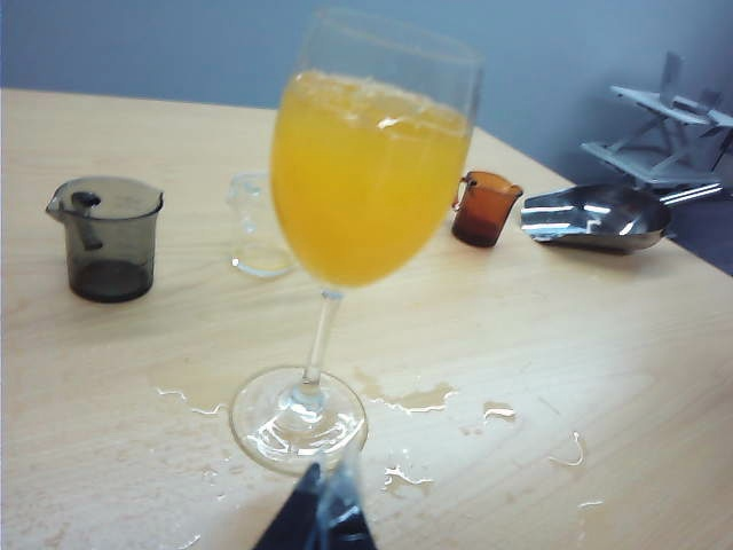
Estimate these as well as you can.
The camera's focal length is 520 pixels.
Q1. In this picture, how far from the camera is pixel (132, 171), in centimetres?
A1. Roughly 48.6cm.

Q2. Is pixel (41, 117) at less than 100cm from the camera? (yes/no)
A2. yes

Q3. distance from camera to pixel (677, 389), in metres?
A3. 0.408m or so.

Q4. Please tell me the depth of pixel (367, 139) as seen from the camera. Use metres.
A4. The camera is 0.177m from pixel (367, 139).

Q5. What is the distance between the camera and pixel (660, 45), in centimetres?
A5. About 277.6cm.

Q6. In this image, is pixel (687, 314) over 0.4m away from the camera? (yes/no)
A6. yes

